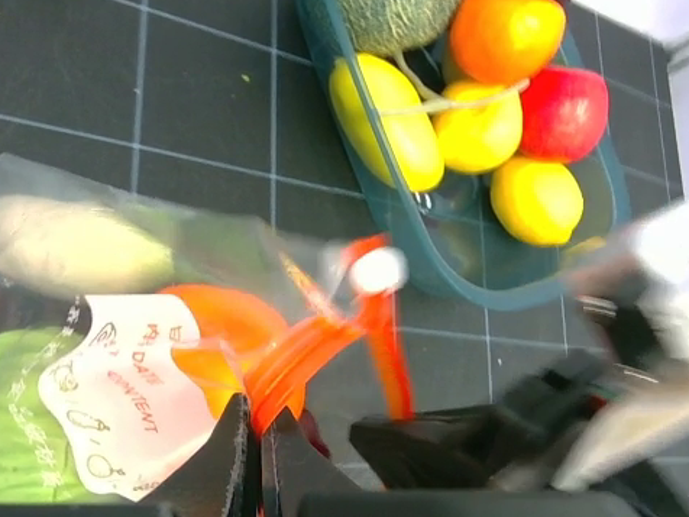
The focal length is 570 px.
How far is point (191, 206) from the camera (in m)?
0.398
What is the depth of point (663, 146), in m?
0.686
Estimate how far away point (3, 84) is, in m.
0.354
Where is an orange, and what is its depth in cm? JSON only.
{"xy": [507, 35], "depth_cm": 39.5}
